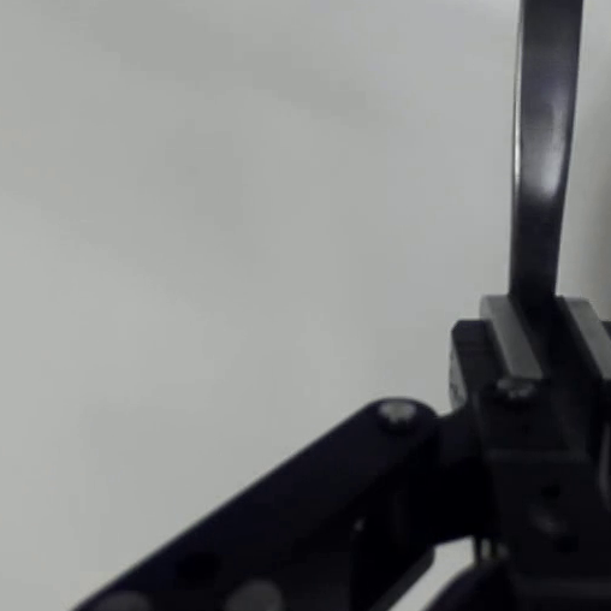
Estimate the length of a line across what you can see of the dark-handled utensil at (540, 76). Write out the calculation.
True size: about 1.1 cm
Edges: (517, 75), (577, 79)
Apparent size = sqrt((577 - 517)^2 + (79 - 75)^2) = 60 px
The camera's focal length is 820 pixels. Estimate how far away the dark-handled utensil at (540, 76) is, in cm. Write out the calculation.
Depth = focal length * true size / apparent size = 820 * 1.1 / 60 = 15.0 cm
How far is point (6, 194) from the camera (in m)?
0.234
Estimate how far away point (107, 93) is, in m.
0.247
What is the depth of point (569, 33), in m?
0.147
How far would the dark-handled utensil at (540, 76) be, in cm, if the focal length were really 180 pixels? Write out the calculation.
Depth = focal length * true size / apparent size = 180 * 1.1 / 60 = 3.3 cm
